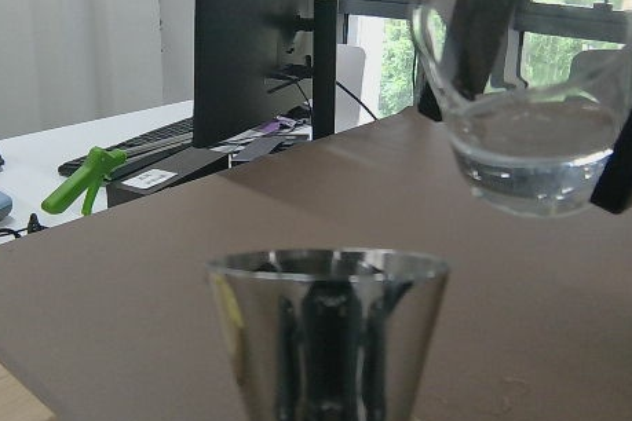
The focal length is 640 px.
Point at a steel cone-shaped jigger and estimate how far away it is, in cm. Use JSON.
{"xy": [328, 328], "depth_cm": 13.7}
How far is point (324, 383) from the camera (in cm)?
13.9
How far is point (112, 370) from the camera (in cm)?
49.9
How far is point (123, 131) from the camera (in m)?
1.468
